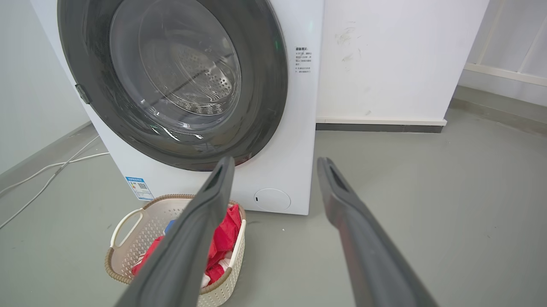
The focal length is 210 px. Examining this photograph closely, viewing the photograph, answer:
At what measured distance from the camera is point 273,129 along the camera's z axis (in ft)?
1.47

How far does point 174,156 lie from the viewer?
0.56 meters

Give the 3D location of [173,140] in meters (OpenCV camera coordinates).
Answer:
(-0.252, -0.026, 0.544)

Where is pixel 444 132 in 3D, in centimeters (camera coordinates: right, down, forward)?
(88.1, -8.8, 105.2)

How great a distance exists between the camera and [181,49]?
467mm

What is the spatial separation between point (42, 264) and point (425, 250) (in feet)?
3.74

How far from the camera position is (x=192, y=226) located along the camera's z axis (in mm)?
73

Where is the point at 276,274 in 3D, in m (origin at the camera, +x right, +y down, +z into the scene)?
(0.013, 0.334, 0.559)

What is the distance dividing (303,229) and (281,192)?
15.0cm

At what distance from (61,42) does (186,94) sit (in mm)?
263

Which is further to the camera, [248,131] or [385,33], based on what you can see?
[385,33]

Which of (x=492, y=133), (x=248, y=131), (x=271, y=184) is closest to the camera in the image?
(x=248, y=131)

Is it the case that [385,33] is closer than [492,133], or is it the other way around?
[385,33]

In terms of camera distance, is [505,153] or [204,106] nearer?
[204,106]

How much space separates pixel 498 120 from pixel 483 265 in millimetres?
1035

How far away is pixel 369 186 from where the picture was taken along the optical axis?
31.23 inches

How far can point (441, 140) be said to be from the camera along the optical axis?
3.279ft

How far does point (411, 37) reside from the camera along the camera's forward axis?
2.777 ft

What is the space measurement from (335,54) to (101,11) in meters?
0.82

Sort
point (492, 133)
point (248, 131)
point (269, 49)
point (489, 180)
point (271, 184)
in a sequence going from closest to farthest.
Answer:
point (269, 49), point (248, 131), point (271, 184), point (489, 180), point (492, 133)

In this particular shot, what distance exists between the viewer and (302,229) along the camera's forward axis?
0.67m

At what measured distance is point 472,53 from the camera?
46.79 inches

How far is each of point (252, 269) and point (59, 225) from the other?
0.72 m
